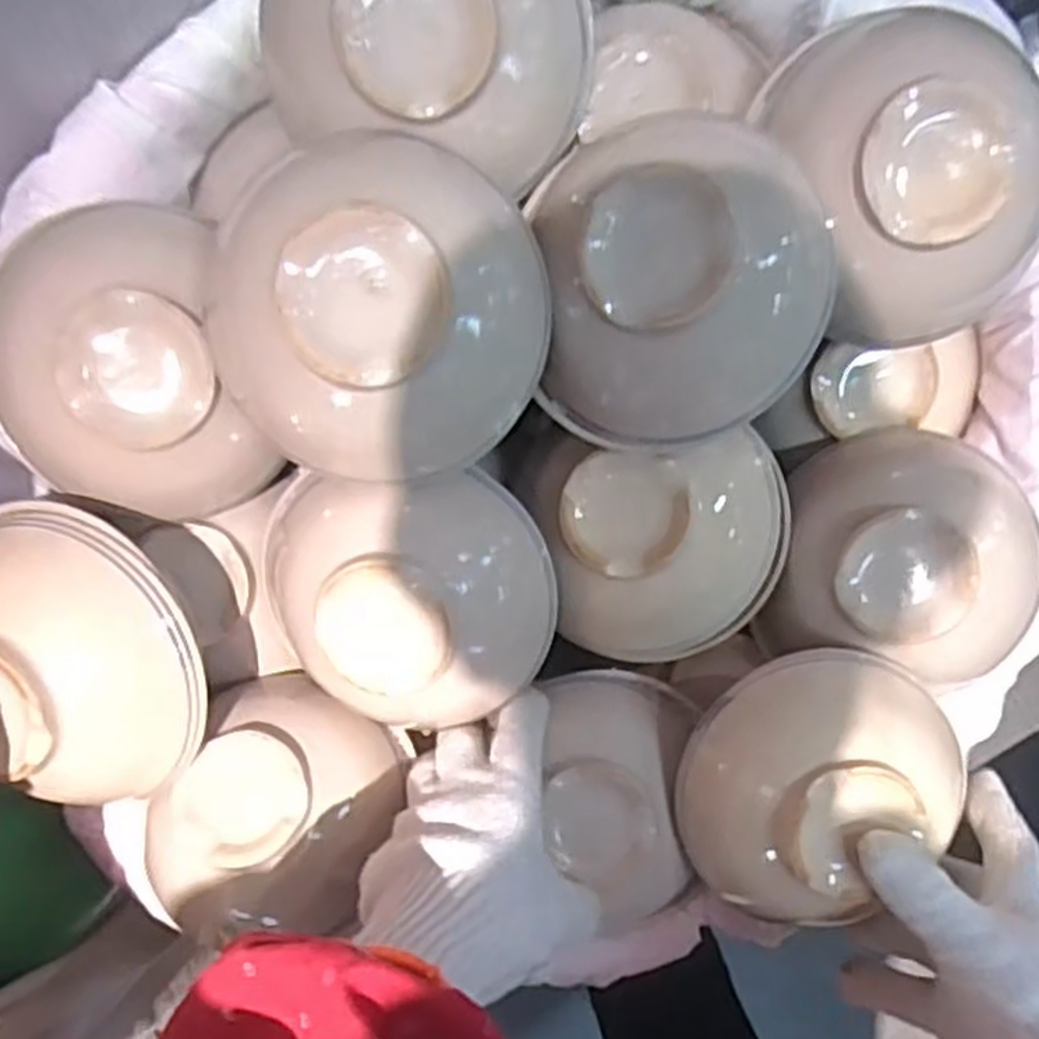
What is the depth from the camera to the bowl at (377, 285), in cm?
38.8
